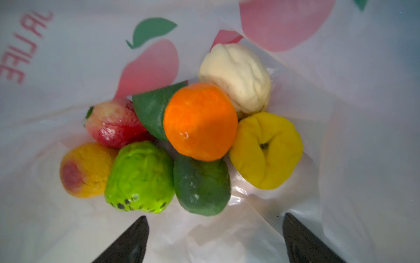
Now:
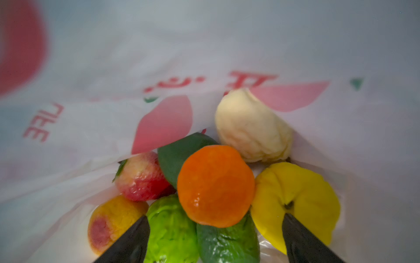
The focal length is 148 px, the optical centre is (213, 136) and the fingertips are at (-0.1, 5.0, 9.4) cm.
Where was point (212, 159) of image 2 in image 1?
[202, 94]
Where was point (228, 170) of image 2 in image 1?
[216, 105]
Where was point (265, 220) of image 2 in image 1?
[242, 156]
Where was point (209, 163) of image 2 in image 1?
[198, 97]
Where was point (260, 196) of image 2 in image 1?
[241, 136]
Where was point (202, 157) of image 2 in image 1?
[191, 92]
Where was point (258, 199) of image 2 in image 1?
[240, 139]
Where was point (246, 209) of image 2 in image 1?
[227, 144]
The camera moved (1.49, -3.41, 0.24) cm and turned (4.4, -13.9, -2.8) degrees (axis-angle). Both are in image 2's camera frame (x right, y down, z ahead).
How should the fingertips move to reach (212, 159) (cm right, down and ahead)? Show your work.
In image 1: (202, 94)
Lens distortion: small, but non-square pixels can throw off triangulation
Depth ≈ 10.7 cm
Right of the camera ≈ 0.0 cm
Down from the camera ≈ 1.5 cm
Offset = (right, down, depth) − fingertips = (0.0, 1.5, 10.7) − (-0.1, 5.0, 9.4) = (0.1, -3.5, 1.3) cm
Between the fingers? no
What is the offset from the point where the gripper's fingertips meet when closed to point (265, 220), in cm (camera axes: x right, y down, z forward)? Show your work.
In image 1: (242, 156)
Lens distortion: small, but non-square pixels can throw off triangulation
Depth ≈ 11.1 cm
Right of the camera ≈ 3.9 cm
Down from the camera ≈ 5.9 cm
Offset = (right, down, depth) − fingertips = (3.9, 5.9, 11.1) − (-0.1, 5.0, 9.4) = (4.0, 0.9, 1.7) cm
Between the fingers? maybe
